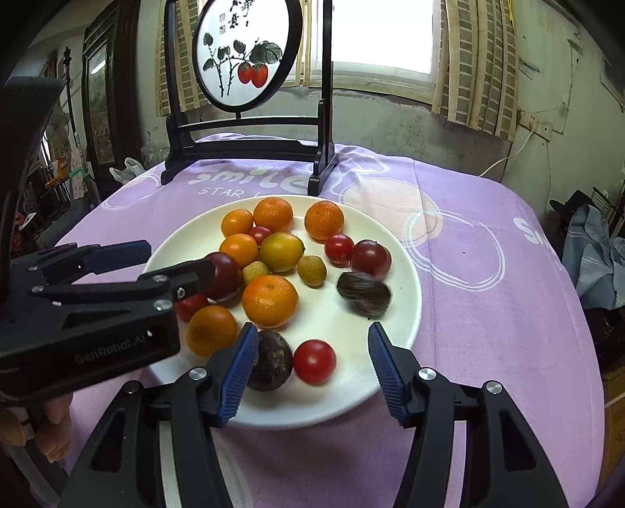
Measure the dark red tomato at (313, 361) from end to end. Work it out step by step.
Physical size ≈ 2.9 cm
Edge pixels: (298, 377), (330, 345)
Size in the image = √((330 - 298)² + (377 - 345)²) = 45 px
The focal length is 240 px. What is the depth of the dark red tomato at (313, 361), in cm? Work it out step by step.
Depth = focal length · physical size / size in the image = 240 · 2.9 / 45 = 15.5 cm
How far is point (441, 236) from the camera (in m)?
0.28
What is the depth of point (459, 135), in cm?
74.3
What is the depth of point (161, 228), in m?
0.30
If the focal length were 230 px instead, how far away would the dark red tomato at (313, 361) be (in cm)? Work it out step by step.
Depth = focal length · physical size / size in the image = 230 · 2.9 / 45 = 14.8 cm
